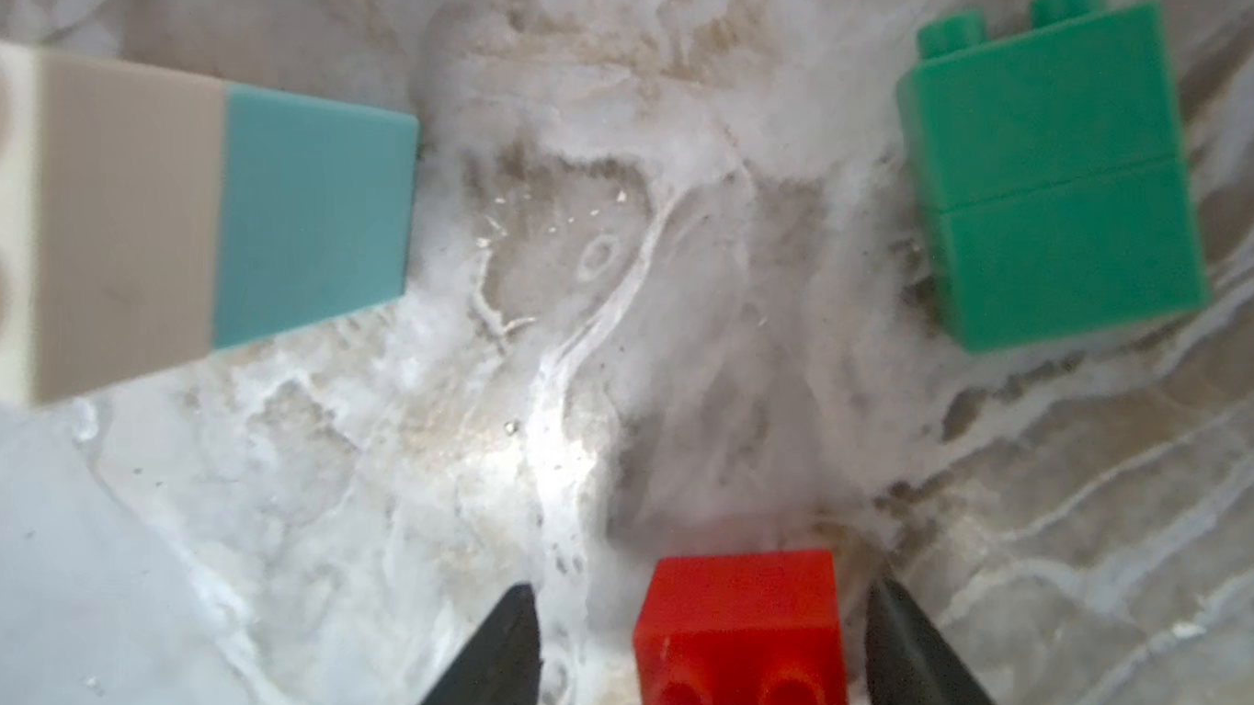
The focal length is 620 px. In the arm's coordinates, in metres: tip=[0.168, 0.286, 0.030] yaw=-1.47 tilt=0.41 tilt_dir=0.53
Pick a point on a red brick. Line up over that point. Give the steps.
Red brick: at (740, 671)
Going straight down, the gripper lands at: (710, 618)
Error right in the picture ≈ 0.004 m
Error up in the picture ≈ -0.006 m
Picture right, in the arm's axes = (cos(yaw), sin(yaw)) = (cos(-1.47), sin(-1.47)) = (0.101, -0.995)
Picture up, in the arm's axes = (-sin(yaw), cos(yaw)) = (0.995, 0.101)
Move = error right × picture right + error up × picture up = 0.004 × (0.101, -0.995) + (-0.006) × (0.995, 0.101) = (-0.006, -0.005) m
Target = tip + move = (0.168, 0.286) + (-0.006, -0.005) = (0.162, 0.281) m
Length of the move = √((-0.006)² + (-0.005)²) = 0.008 m
Lined up before the move (within 0.02 m)? 0.008 < 0.02, so yes
